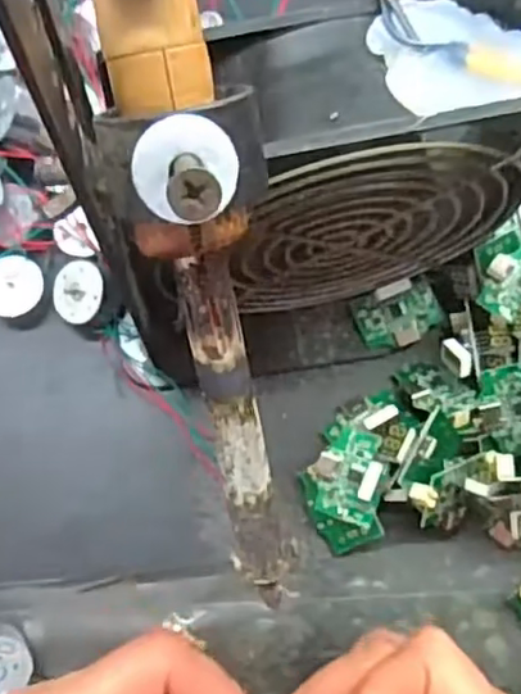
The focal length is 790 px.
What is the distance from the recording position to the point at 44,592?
0.282m

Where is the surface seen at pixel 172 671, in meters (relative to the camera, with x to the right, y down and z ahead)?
(-0.025, 0.089, 0.217)

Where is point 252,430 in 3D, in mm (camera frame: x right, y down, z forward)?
(-2, 20, 188)

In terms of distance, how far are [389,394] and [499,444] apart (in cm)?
4.3

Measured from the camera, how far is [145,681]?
21.4 centimetres

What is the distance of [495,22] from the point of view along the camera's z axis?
0.699 ft

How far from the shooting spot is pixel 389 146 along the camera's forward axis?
0.636 feet

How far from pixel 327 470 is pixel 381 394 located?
4.0 centimetres

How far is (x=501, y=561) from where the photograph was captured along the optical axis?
285mm

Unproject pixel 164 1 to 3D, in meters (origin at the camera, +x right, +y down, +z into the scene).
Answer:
(-0.019, -0.066, 0.150)

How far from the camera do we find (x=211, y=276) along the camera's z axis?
174 millimetres

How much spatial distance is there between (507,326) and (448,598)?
9.7 cm

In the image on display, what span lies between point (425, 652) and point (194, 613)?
100mm

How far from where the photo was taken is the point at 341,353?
30.3 centimetres

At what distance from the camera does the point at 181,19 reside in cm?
15.3

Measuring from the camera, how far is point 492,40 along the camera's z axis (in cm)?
20.5
